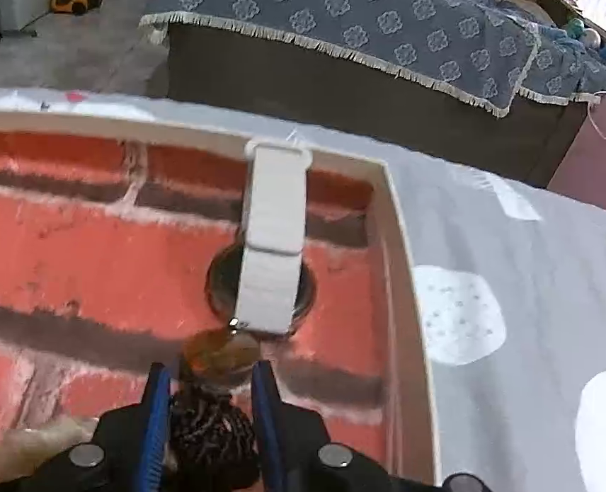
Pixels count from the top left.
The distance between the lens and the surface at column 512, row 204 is 10.5 inches.
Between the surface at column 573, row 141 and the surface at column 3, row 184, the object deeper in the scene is the surface at column 573, row 141.
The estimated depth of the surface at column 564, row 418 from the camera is 6.3 inches.
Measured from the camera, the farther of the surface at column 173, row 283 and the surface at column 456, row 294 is the surface at column 456, row 294.
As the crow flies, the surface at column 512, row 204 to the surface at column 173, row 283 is 8.7 inches.
